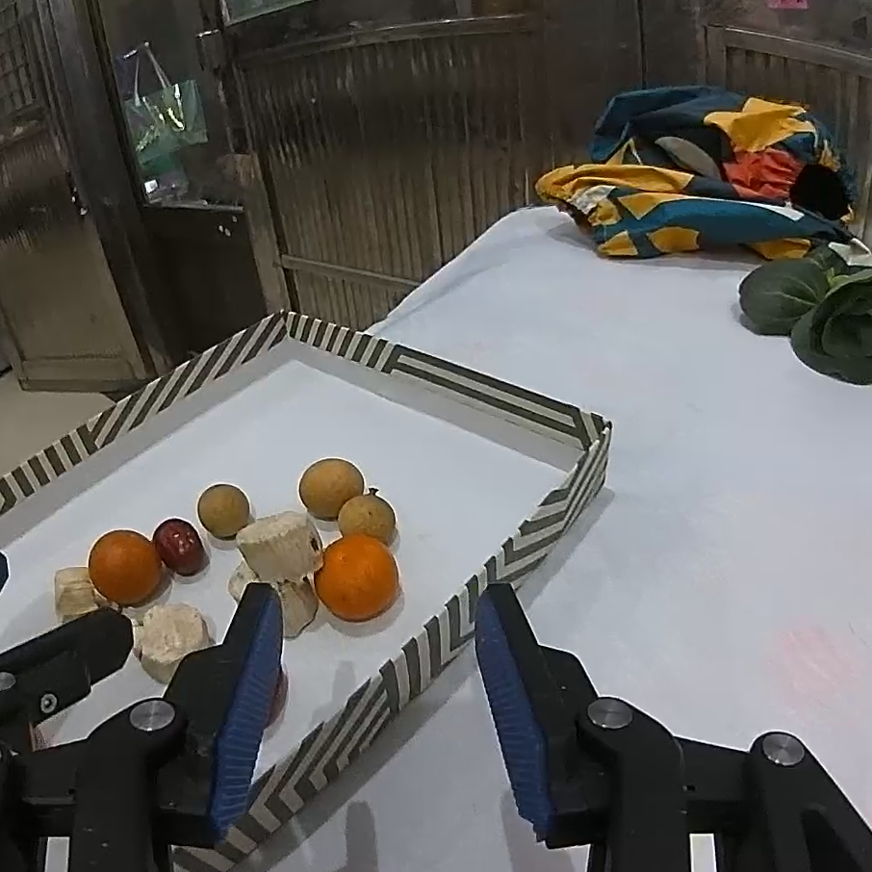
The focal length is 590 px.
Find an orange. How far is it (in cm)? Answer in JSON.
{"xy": [355, 582], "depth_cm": 20.8}
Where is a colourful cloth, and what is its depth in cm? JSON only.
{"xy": [671, 139], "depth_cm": 49.2}
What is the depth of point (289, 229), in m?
1.120
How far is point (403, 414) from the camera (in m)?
0.321
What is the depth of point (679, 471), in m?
0.258
